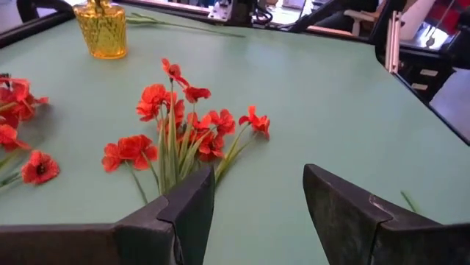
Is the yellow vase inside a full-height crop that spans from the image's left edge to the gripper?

yes

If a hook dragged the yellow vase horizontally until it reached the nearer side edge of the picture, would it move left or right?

left

